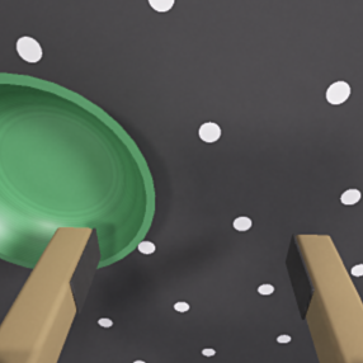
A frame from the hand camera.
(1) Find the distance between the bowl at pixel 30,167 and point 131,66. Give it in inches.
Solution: approx. 2 in
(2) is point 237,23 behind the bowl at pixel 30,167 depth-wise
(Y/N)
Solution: N
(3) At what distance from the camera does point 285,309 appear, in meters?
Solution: approx. 0.17 m
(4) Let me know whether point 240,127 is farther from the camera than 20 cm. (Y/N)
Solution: N
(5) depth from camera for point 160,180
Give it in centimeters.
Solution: approx. 13 cm
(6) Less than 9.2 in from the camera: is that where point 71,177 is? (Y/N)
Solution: Y
